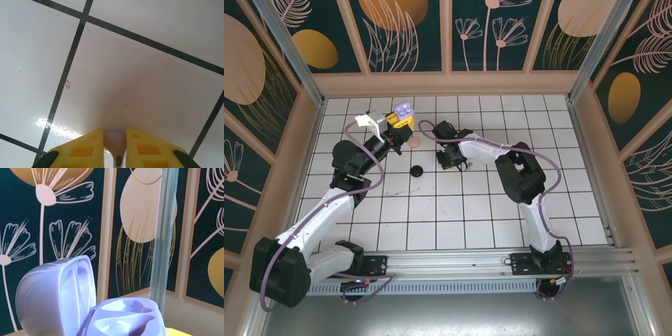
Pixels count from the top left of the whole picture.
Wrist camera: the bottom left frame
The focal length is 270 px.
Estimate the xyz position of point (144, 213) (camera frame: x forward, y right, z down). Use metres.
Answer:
(0.842, 0.102, -0.122)

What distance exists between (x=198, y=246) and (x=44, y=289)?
0.829 meters

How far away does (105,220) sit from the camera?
728 millimetres

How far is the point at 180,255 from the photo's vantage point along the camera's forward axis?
89.0 cm

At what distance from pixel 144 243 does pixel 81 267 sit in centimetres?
79.6

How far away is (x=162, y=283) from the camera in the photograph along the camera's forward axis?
93.4 cm

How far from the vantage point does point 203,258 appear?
0.837 metres

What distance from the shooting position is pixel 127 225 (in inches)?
31.25

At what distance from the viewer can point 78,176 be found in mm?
637

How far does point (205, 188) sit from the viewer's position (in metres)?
0.801

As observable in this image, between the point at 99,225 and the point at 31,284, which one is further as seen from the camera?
the point at 99,225

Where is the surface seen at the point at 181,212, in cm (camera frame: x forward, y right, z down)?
(87.1, 22.7, -12.9)

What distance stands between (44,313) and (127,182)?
0.727m

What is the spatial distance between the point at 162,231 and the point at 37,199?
46.8 centimetres

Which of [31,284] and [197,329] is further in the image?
[197,329]

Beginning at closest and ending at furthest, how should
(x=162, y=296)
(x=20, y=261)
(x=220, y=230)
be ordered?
(x=20, y=261)
(x=220, y=230)
(x=162, y=296)

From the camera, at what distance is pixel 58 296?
64mm

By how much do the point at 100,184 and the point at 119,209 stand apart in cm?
10.4

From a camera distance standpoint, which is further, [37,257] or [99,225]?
[99,225]

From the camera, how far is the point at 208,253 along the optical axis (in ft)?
2.697

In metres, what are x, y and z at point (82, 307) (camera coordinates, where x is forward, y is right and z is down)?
(0.078, -0.008, 0.016)

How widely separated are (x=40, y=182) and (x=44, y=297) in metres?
0.547

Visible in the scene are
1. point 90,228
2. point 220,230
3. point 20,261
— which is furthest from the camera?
point 220,230
